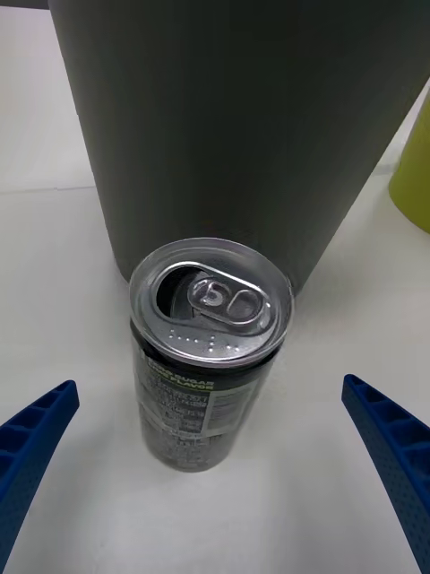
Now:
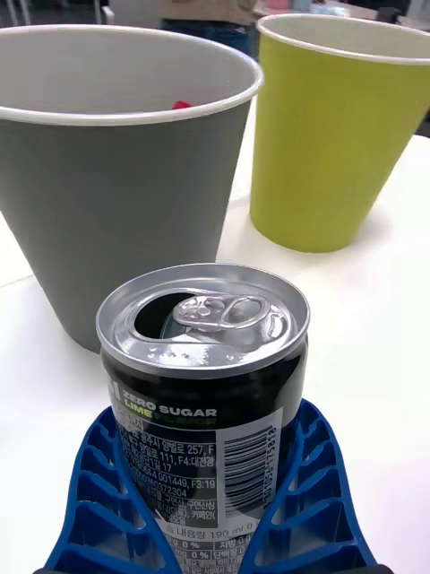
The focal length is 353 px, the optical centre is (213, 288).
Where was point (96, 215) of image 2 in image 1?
[195, 4]
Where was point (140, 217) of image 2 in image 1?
[277, 32]
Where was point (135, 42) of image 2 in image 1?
out of view
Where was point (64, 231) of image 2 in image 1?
[132, 43]
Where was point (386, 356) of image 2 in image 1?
out of view
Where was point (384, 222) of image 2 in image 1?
out of view
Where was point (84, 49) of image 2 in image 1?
out of view
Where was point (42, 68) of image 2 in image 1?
out of view
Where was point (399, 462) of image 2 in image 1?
out of view
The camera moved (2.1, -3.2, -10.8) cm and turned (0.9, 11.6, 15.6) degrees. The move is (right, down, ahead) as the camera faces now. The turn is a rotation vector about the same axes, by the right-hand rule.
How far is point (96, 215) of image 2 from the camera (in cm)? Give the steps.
Same point in image 1: (195, 4)
Lens distortion: small
With the camera's turn undone = (195, 4) rotated by (-0.9, -11.6, -15.6) degrees = (44, 24)
Shift in y = 24 - 215 = -191 px
Pixels from centre = 24 - 288 = -264 px
Depth = (focal length × move down - pixels from centre × move ahead) / shift = (353 × (-3.2) - (-264) × (-10.8)) / (-191) = (-1129.6 - 2851.2) / (-191) = -3980.8 / (-191) = 20.8 cm
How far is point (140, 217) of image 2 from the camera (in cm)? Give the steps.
Same point in image 1: (277, 32)
Lens distortion: small
With the camera's turn undone = (277, 32) rotated by (-0.9, -11.6, -15.6) degrees = (136, 41)
Shift in y = 41 - 217 = -176 px
Pixels from centre = 41 - 288 = -247 px
Depth = (focal length × move down - pixels from centre × move ahead) / shift = (353 × (-3.2) - (-247) × (-10.8)) / (-176) = (-1129.6 - 2667.6) / (-176) = -3797.2 / (-176) = 21.6 cm
